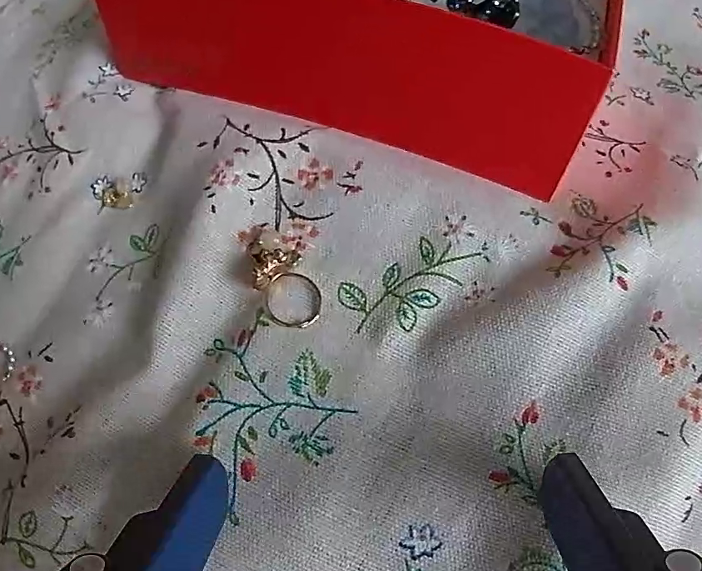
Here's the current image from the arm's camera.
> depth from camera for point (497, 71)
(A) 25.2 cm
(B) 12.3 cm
(B) 12.3 cm
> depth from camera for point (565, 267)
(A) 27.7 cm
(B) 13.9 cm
(B) 13.9 cm
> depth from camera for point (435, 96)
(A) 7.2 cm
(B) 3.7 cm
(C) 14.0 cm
(C) 14.0 cm
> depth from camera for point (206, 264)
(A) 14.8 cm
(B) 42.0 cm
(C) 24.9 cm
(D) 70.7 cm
(A) 14.8 cm
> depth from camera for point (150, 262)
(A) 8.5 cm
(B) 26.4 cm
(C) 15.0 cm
(C) 15.0 cm
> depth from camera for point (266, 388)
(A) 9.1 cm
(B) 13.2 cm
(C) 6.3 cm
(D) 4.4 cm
(B) 13.2 cm
